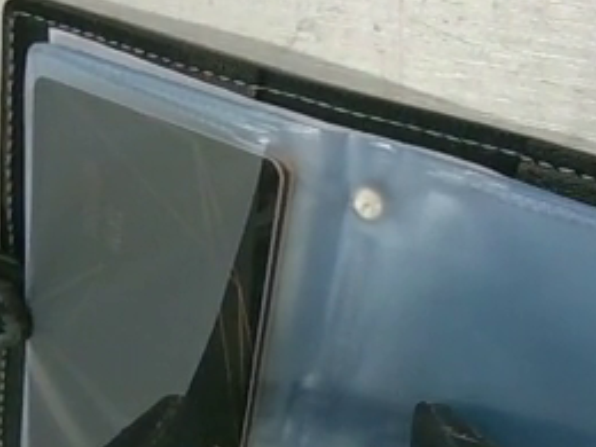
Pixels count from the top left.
Taking depth into account, the spot at column 244, row 438 and the spot at column 168, row 145 are 54 millimetres apart.
A straight line from the spot at column 457, row 260 to the spot at column 542, row 131 would be 23 millimetres long.
As far as I can tell, the spot at column 542, row 131 is 134 millimetres from the camera.
